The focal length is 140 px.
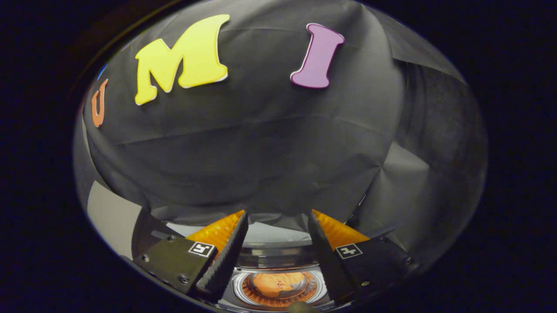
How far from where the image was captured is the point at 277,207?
35.35 inches

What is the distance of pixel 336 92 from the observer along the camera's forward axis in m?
0.42

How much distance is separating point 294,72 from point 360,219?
2.615 feet

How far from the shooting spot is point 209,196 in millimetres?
745

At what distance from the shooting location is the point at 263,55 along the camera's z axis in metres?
0.29

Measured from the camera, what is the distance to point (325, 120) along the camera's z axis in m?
0.50

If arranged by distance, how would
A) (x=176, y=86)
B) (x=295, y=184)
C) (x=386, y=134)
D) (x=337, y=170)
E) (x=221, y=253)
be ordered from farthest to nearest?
(x=295, y=184), (x=337, y=170), (x=386, y=134), (x=176, y=86), (x=221, y=253)

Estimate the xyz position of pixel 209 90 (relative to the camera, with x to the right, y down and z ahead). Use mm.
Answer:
(-221, -237, 335)

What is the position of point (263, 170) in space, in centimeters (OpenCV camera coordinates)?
(-8.9, 6.5, 65.5)

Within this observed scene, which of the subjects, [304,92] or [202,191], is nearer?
[304,92]

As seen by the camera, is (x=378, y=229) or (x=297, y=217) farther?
(x=297, y=217)

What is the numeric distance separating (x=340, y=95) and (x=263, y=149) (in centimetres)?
38.7

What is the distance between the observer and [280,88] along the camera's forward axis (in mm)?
390

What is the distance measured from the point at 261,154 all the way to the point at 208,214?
2.617ft

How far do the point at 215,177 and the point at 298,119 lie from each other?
487 mm

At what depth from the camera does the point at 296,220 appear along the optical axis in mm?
975

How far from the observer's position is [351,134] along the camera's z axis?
48.5 cm

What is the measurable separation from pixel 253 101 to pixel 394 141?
1.758 ft

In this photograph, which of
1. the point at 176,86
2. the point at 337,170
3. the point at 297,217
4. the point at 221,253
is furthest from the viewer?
the point at 297,217

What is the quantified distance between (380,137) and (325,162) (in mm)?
279

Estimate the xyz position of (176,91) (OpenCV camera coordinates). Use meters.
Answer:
(-0.338, -0.245, 0.293)

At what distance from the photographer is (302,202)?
0.82m
